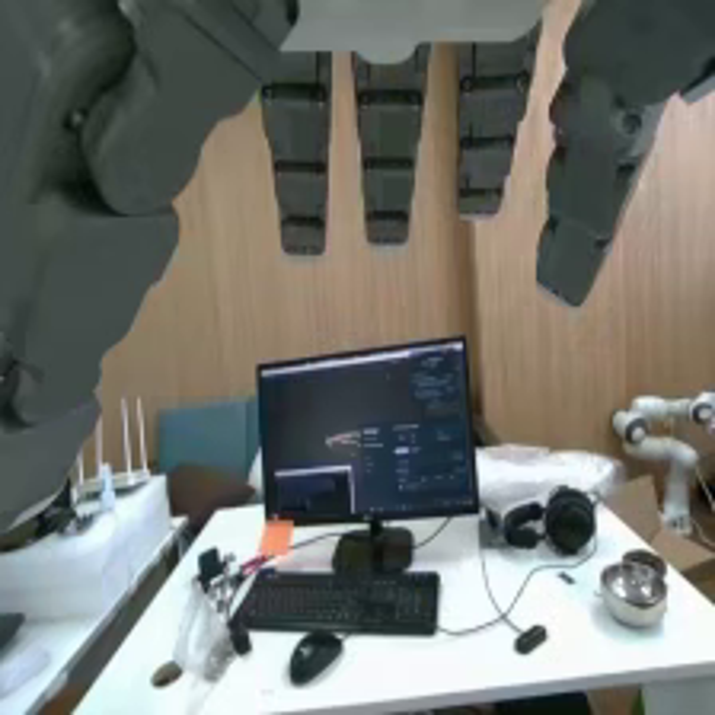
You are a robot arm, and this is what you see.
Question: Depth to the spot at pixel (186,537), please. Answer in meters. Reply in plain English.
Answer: The spot at pixel (186,537) sits 1.46 meters from the camera.

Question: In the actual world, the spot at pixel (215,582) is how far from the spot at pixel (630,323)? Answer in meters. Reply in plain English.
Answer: Going straight from the spot at pixel (215,582) to the spot at pixel (630,323) covers 2.62 meters.

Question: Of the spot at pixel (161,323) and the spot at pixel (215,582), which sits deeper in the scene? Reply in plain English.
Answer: Of the two, the spot at pixel (161,323) and the spot at pixel (215,582), the farther is the spot at pixel (161,323).

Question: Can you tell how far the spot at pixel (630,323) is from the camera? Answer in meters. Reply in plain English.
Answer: In camera coordinates, the spot at pixel (630,323) has a depth of 2.66 meters.

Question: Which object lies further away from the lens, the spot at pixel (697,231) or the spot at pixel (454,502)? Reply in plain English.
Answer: Comparing the spot at pixel (454,502) and the spot at pixel (697,231), the more distant object is the spot at pixel (697,231).

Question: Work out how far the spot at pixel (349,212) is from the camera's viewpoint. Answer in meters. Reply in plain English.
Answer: The depth of the spot at pixel (349,212) is 2.77 meters.

